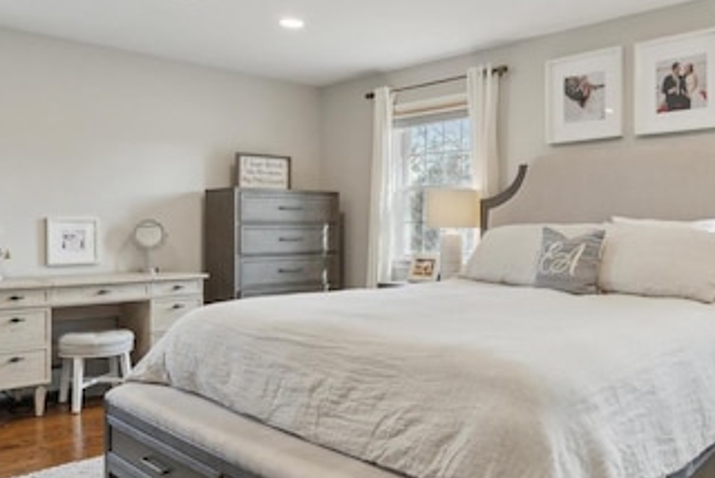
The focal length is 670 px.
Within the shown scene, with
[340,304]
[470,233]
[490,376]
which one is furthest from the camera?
[470,233]

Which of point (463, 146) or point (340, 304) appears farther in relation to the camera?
point (463, 146)

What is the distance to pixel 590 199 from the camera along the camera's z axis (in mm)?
3731

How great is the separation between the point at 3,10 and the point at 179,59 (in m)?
1.27

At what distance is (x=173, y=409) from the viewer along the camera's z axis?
2515 millimetres

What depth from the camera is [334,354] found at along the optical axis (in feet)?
6.82

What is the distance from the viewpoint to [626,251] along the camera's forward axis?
2987 millimetres

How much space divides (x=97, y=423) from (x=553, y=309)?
115 inches

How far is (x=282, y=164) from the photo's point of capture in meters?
5.90

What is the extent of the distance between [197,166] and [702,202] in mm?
3810

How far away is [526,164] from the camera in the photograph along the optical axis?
4304 millimetres

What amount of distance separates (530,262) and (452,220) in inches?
42.6

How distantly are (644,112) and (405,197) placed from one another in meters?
2.22

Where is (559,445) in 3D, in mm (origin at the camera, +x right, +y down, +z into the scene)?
(468, 476, 1476)

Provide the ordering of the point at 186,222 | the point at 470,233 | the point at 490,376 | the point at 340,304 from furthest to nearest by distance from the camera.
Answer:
1. the point at 186,222
2. the point at 470,233
3. the point at 340,304
4. the point at 490,376

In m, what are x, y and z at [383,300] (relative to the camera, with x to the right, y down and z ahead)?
(0.13, 0.26, 2.84)

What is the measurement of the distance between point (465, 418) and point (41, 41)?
4.34 meters

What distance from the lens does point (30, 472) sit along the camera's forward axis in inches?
132

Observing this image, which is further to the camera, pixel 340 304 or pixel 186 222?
pixel 186 222

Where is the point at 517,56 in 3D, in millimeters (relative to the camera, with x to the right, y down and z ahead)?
(1098, -1237, 4407)

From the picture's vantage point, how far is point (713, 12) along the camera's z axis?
333 centimetres

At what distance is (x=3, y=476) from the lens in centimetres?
331
